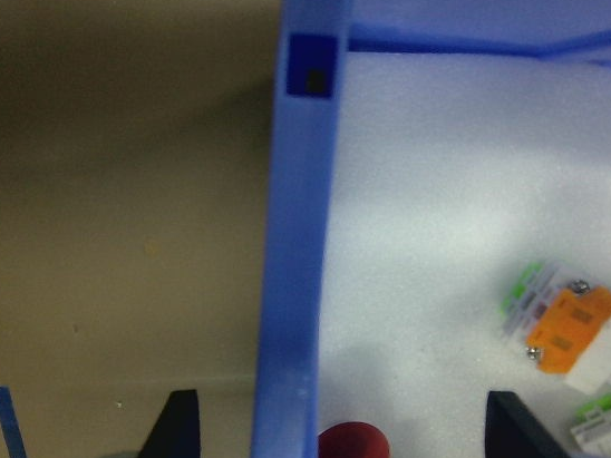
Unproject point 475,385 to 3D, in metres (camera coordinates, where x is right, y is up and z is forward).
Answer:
(0.074, -0.068, 0.224)

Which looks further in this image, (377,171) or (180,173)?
(180,173)

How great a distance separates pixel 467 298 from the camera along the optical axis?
0.706 feet

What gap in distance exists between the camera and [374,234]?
0.692 ft

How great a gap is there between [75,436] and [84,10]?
0.211 m

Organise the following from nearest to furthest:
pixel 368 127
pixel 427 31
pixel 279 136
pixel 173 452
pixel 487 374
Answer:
pixel 279 136
pixel 173 452
pixel 427 31
pixel 368 127
pixel 487 374

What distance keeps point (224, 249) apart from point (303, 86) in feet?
0.523

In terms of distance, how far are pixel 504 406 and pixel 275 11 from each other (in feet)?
0.566

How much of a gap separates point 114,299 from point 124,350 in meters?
0.027

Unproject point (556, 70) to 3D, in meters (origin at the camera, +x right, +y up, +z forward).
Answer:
(0.093, 0.059, 0.195)

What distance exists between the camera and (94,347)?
256 mm

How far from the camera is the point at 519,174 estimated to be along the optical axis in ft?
0.667

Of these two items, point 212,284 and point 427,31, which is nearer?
point 427,31

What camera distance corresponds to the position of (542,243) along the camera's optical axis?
0.208 metres

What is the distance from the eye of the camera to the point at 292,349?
103 mm

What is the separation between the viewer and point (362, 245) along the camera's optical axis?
212 mm

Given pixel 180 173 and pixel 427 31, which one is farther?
pixel 180 173

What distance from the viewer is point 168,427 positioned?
12.1 centimetres

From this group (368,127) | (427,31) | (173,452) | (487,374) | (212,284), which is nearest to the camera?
(173,452)

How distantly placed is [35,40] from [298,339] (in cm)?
19.8

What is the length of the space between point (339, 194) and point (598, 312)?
0.101m

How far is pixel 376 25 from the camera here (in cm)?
16.2

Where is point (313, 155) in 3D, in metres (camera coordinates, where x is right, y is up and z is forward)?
(0.001, 0.013, 0.093)
